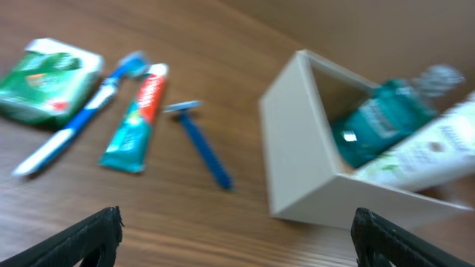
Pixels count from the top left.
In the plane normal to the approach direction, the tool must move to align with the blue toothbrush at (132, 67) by 12.7 cm to the left and 1.8 cm up.
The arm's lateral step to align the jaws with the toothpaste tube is 10.5 cm to the left.
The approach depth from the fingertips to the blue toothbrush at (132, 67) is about 22.3 cm.
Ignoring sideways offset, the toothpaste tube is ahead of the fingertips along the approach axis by 11.6 cm.
